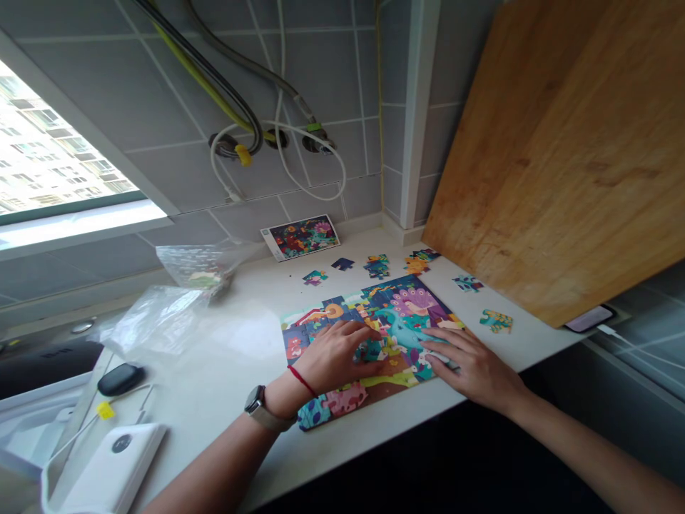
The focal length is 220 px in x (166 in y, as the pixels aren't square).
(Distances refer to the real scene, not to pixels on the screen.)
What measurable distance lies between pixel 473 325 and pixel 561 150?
0.368 m

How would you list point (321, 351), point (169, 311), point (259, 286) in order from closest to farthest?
point (321, 351)
point (169, 311)
point (259, 286)

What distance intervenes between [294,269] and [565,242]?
1.742ft

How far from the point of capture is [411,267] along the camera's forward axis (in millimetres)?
524

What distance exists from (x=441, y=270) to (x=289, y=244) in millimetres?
391

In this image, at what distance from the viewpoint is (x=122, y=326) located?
426 mm

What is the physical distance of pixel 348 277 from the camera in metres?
0.533

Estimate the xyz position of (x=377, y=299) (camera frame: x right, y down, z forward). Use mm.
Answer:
(77, 117, 466)

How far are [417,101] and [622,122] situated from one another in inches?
9.88

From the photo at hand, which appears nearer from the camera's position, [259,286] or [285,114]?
[285,114]

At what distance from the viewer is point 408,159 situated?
411 mm

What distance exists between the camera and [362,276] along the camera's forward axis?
52.7cm

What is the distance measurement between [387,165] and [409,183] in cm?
10.6

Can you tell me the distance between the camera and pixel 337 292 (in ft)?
1.638

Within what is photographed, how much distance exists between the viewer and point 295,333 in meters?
0.434

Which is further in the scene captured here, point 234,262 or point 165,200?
point 234,262

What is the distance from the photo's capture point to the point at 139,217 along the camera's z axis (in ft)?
1.549

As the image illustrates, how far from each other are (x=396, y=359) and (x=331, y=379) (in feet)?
0.413

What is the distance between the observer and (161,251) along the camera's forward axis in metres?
0.422

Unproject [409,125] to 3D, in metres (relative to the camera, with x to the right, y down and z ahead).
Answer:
(0.117, -0.298, 0.361)

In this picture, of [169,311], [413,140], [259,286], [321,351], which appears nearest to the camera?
[321,351]

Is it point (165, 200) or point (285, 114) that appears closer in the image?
point (285, 114)

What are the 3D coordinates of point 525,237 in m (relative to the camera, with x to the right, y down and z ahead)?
(0.297, -0.043, 0.336)
